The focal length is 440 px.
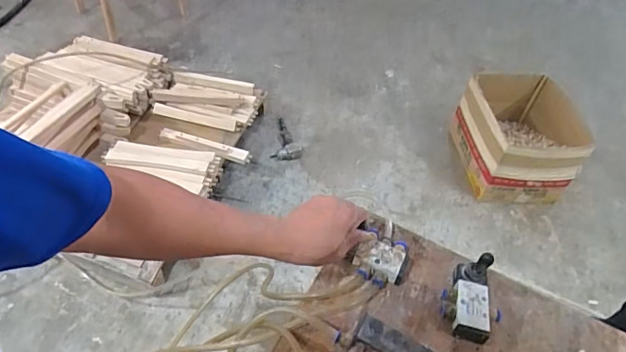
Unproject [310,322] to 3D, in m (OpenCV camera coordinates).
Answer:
(-0.005, 0.190, 0.596)

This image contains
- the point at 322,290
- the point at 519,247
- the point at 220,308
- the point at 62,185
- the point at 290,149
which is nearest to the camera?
the point at 62,185

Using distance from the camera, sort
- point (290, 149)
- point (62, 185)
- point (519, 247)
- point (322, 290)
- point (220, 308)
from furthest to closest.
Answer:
point (290, 149) → point (519, 247) → point (220, 308) → point (322, 290) → point (62, 185)

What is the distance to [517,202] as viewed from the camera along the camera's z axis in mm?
1820

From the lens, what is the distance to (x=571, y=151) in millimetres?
1591

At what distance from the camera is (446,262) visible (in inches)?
27.25

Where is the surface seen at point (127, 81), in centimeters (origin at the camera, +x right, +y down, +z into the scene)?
(-86.3, -43.8, 198.2)

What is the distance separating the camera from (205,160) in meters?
1.627

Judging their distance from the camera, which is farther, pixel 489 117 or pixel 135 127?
pixel 135 127

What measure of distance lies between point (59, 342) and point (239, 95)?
45.48 inches

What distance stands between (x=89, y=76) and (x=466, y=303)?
2.015 meters

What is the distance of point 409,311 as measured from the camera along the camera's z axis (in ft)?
2.096

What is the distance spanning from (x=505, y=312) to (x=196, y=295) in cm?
109.8

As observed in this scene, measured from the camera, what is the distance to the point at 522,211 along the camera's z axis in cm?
180.2

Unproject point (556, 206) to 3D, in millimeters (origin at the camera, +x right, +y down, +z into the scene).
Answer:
(954, 115, 1826)

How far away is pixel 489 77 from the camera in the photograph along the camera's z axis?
1.848 m

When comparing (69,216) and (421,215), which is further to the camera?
(421,215)

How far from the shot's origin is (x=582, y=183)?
6.133ft

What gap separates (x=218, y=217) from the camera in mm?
489

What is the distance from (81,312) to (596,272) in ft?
5.810

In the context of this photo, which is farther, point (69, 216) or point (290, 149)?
point (290, 149)

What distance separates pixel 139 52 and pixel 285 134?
0.828 metres

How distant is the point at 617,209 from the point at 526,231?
425 mm
